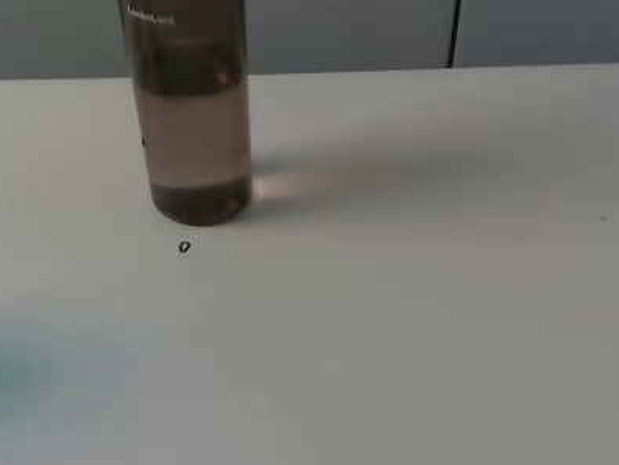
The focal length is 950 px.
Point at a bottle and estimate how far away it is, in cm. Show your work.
Location: (194, 102)
Edges: (134, 94), (246, 90)
Size in the image = √((246 − 134)² + (94 − 90)²) = 112 px
Physical size ≈ 5.6 cm
Distance from the camera = focal length × physical size / size in the image = 950 × 5.6 / 112 = 47.5 cm
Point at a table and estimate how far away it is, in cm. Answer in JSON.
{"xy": [442, 431], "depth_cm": 40.8}
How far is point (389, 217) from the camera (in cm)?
51.4
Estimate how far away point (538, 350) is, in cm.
44.2
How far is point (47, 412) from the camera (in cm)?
42.4
